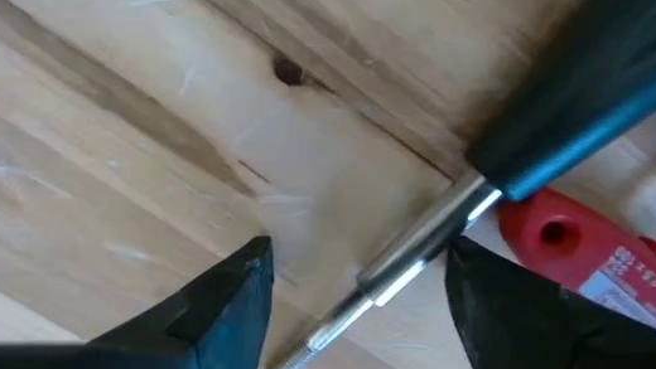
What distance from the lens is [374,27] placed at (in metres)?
0.093

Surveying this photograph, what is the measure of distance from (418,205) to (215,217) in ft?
0.169

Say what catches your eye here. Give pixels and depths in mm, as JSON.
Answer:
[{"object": "black-handled screwdriver", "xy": [592, 77], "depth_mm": 86}]

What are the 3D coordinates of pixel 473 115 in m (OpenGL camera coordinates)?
(0.035, 0.017, -0.099)

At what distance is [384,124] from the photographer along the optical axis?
9.9cm

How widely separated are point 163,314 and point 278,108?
5.3 centimetres

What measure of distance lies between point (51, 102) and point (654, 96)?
0.133 meters

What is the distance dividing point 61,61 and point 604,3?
0.397 feet

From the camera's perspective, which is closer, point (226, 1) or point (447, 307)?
point (226, 1)

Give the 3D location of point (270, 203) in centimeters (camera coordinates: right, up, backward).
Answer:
(-1.4, -0.5, -10.3)

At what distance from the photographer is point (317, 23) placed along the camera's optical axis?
0.302 feet

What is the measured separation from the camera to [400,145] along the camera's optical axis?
100 millimetres

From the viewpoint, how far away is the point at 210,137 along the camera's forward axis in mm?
98

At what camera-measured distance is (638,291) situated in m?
0.094

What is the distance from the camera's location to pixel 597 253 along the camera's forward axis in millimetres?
93

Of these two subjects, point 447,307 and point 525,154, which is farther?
point 447,307

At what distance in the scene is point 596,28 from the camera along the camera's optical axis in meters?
0.087
